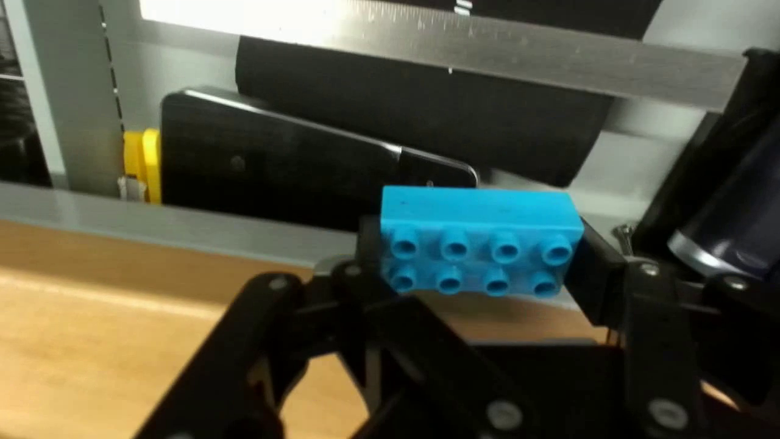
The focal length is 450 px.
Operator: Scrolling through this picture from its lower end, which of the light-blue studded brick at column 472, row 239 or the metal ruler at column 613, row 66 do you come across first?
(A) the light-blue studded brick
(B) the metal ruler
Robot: A
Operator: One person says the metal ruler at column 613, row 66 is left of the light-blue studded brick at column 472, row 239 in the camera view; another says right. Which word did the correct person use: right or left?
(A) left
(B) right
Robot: B
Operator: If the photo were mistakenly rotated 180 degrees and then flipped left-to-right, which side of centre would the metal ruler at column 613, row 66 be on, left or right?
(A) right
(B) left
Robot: A
